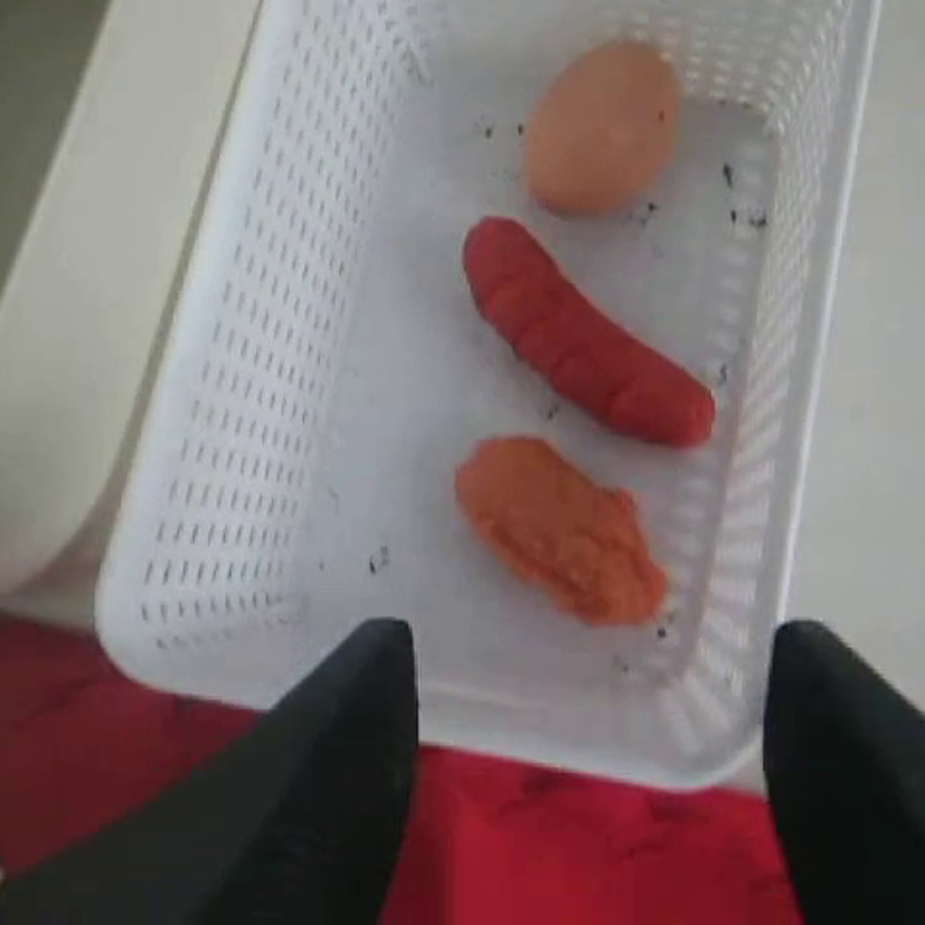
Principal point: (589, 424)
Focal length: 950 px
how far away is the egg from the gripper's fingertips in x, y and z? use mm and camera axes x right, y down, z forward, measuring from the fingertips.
(5, -121, 164)
